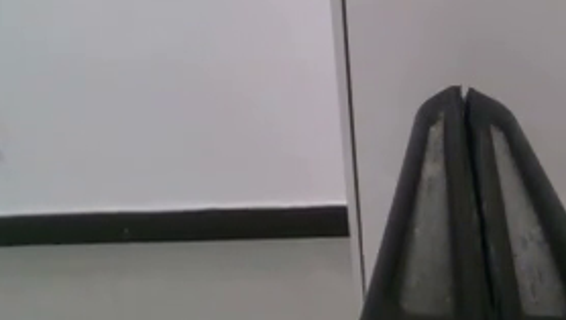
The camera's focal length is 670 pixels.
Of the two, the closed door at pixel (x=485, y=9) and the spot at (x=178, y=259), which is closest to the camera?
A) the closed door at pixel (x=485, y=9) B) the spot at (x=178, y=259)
A)
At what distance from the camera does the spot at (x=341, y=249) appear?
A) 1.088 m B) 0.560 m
A)
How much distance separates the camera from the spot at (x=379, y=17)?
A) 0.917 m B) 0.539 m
B)
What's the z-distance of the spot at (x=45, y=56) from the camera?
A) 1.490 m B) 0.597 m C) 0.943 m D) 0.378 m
C)
